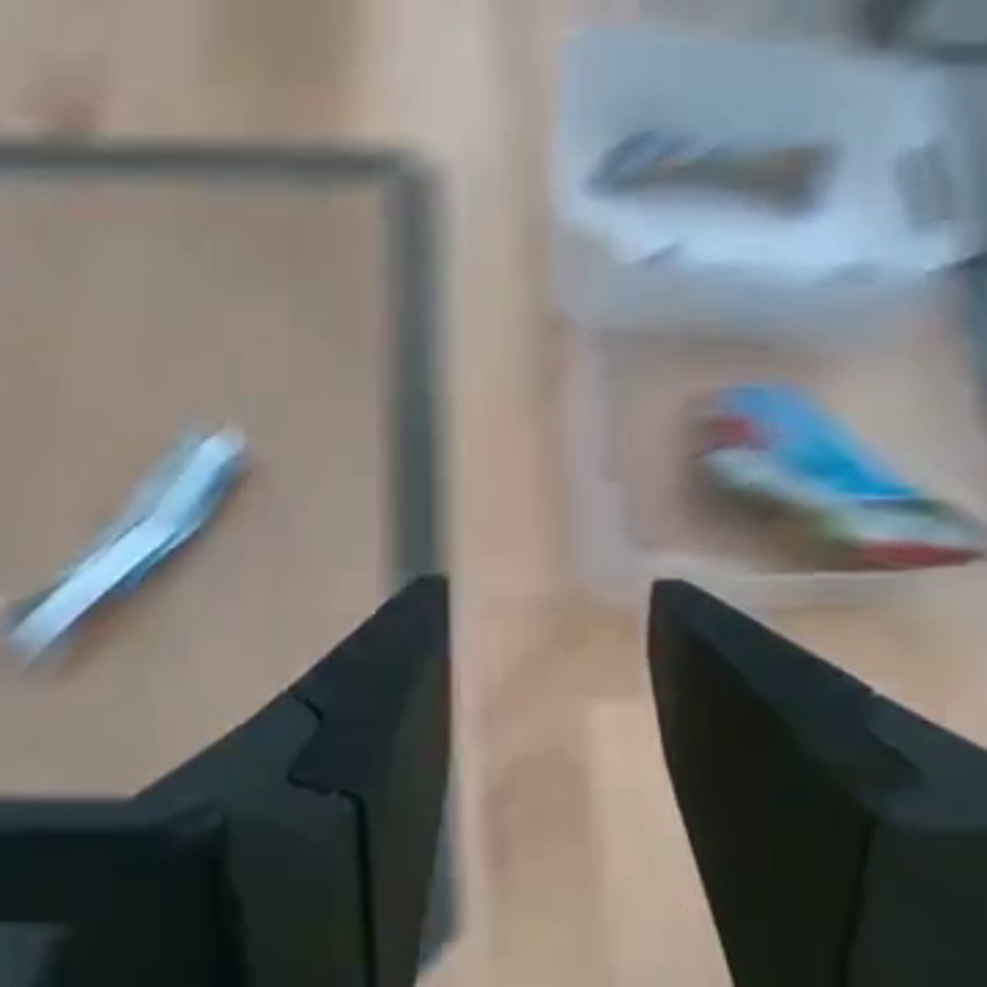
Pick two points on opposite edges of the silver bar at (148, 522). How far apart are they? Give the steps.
Actual span: about 13.6 cm
Opposite edges: (14, 653), (240, 433)
Span in pixels = sqrt((240 - 14)^2 + (653 - 433)^2) = 315 px
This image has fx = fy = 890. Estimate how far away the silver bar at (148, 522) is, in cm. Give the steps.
Distance from the camera = focal length * actual span / span in pixels = 890 * 13.6 / 315 = 38.4 cm
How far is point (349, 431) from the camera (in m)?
0.438
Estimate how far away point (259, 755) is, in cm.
6.5
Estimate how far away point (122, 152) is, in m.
0.506
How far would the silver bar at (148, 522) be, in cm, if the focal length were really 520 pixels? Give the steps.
Distance from the camera = focal length * actual span / span in pixels = 520 * 13.6 / 315 = 22.5 cm
